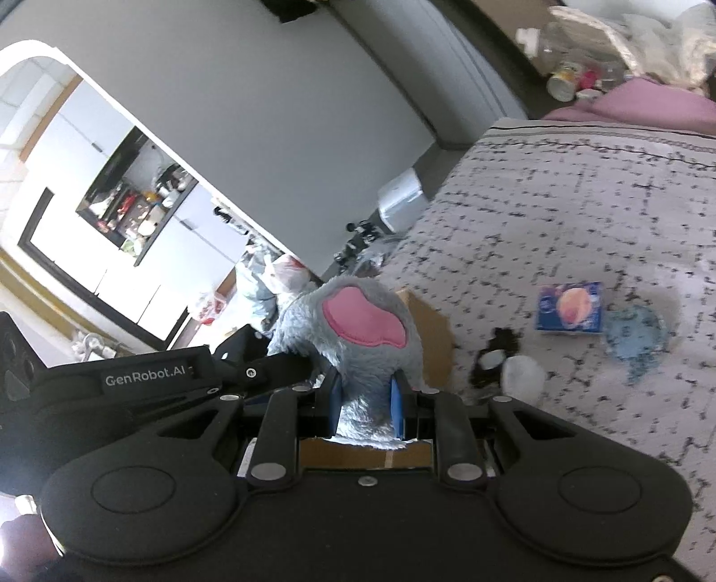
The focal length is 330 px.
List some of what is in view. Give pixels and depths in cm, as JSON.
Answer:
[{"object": "light-blue cloth", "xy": [638, 338], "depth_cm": 22.0}, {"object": "bedspread", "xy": [582, 215], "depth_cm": 33.6}, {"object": "blue packet", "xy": [569, 307], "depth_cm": 28.2}]

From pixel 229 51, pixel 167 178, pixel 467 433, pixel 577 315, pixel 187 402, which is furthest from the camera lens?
pixel 167 178

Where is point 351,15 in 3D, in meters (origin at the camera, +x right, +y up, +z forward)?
(-0.073, 1.202, 1.060)

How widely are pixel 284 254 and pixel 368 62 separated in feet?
3.231

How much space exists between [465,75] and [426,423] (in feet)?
4.427

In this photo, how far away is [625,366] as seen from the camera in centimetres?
22.6

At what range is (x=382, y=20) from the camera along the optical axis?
1003mm

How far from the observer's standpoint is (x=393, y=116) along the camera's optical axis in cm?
141.6

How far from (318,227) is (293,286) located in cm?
28.2

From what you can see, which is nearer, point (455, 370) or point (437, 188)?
point (455, 370)

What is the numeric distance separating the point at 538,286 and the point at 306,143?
3.961ft

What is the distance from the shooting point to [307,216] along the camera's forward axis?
4.574 ft

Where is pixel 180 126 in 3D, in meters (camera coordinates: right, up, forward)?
(-0.713, 0.642, 1.003)

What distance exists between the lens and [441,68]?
3.577 ft

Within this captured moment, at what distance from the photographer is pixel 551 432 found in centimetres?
6.8

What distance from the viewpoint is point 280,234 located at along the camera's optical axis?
1.362 meters

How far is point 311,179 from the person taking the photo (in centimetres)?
134.5

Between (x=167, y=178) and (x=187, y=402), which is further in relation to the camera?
(x=167, y=178)
